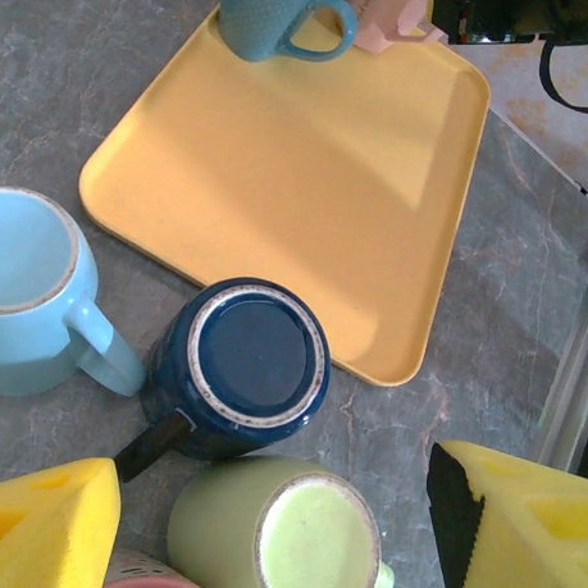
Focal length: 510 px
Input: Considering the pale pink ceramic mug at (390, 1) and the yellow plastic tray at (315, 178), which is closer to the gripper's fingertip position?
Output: The yellow plastic tray.
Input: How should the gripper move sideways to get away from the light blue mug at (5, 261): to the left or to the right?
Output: Right.
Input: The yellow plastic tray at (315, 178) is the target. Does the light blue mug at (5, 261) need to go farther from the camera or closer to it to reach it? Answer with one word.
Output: Farther.
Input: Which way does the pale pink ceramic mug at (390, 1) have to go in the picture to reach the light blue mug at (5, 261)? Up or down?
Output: Down.
